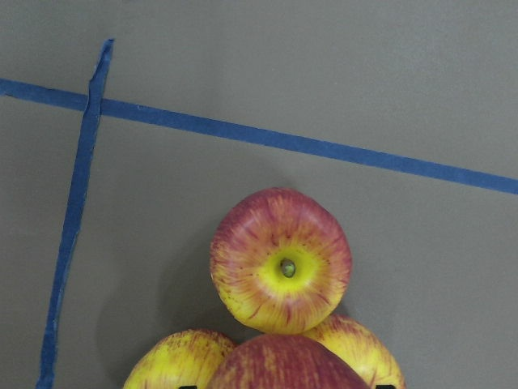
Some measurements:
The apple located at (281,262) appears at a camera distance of 163 mm.
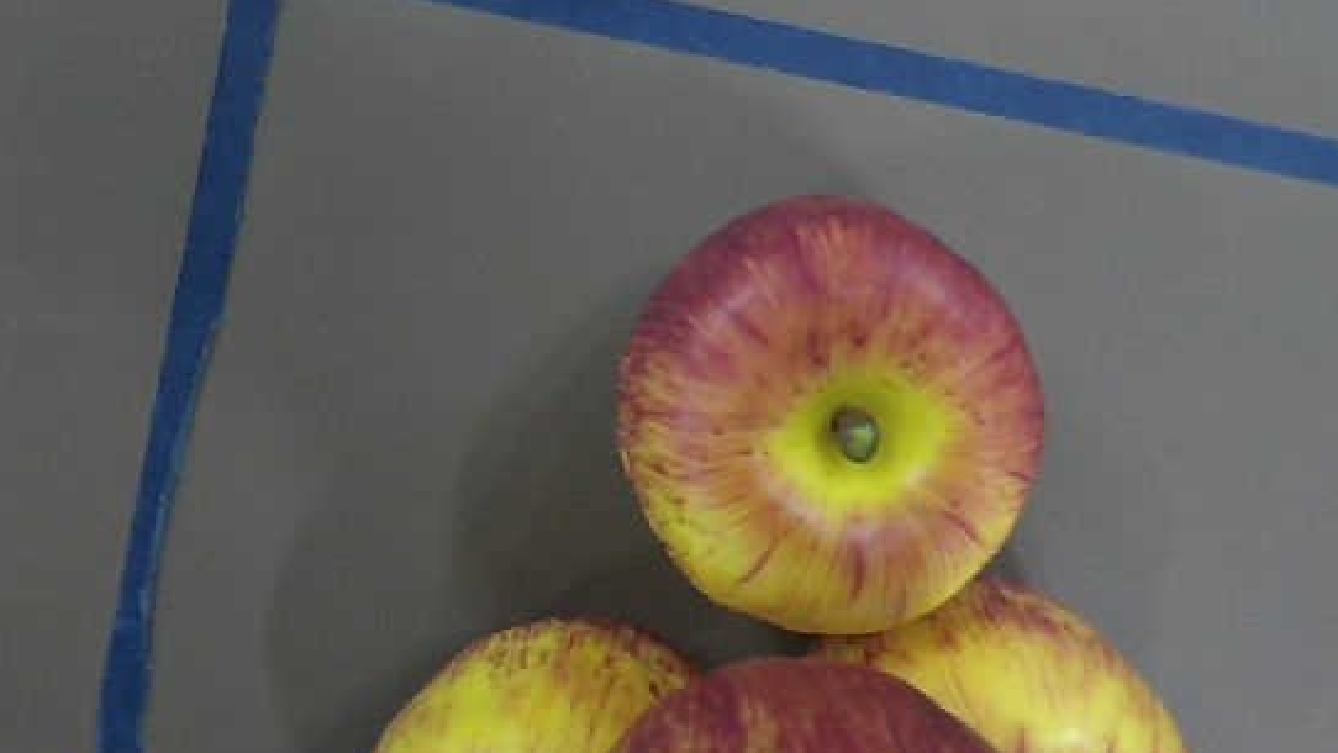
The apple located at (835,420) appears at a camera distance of 167 mm.
